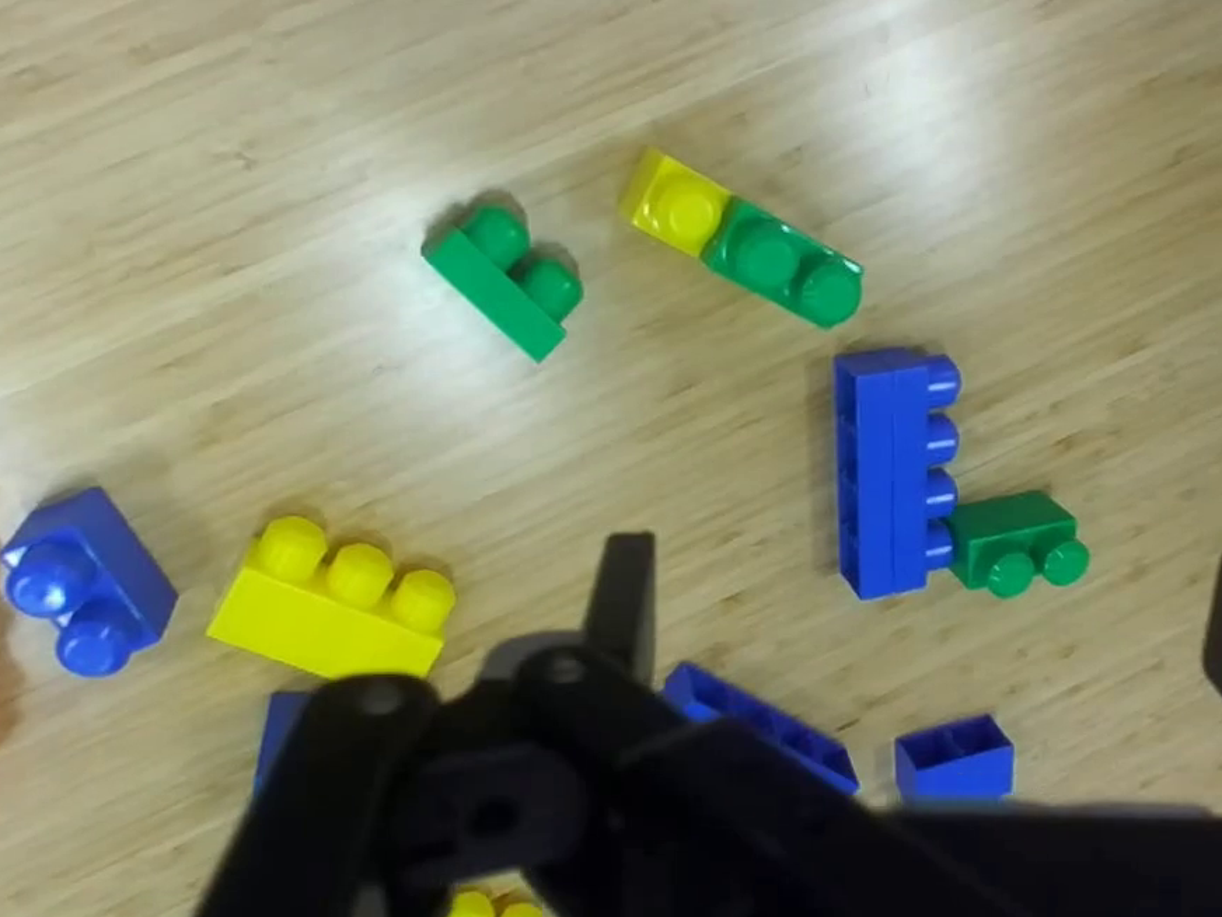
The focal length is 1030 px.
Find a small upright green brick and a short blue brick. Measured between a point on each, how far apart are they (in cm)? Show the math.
Small upright green brick: at (1015, 546), depth ≈ 52.9 cm
Short blue brick: at (955, 769), depth ≈ 61.7 cm
Offset in the image plane ≈ 14.2 cm
Depth offset = 61.7 − 52.9 = 8.8 cm
Total distance = √(offset in the image plane² + depth offset²) = √(14.2² + 8.8²) = 16.7 cm
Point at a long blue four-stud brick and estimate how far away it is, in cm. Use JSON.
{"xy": [886, 477], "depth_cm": 51.0}
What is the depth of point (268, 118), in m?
0.407
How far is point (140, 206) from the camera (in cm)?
40.6
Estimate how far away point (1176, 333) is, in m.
0.573
